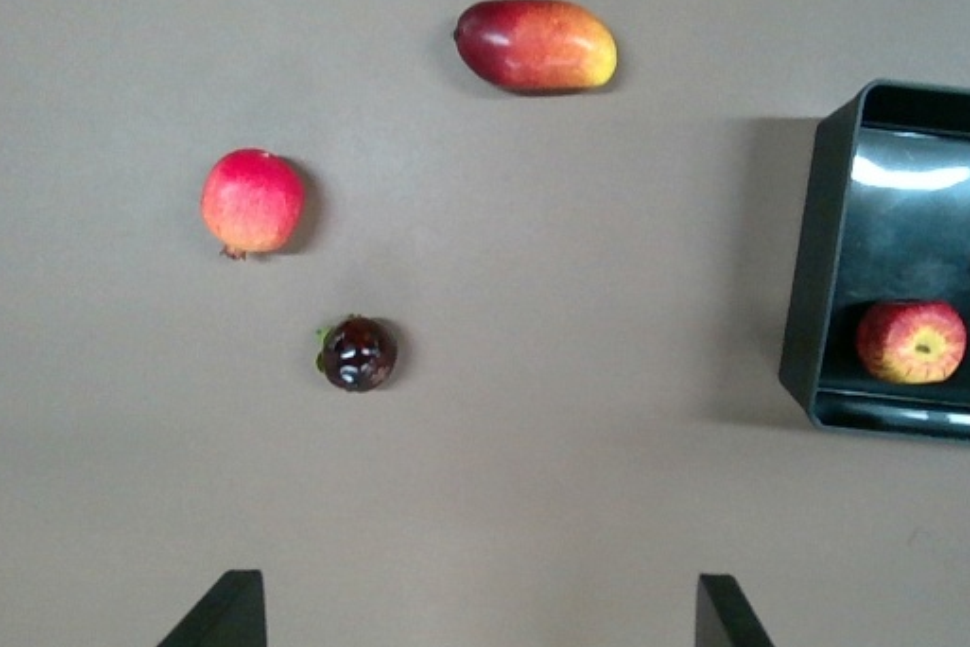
(1) The gripper should point straight at the box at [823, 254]. How far must it move in each in-plane direction? Tell me briefly.
Solution: Just 22.7 cm right and 8.9 cm up.
(2) Measured only along the gripper's pointing direction, how far away from the fingertips is the box? Tell me briefly.
Solution: 37.8 cm forward.
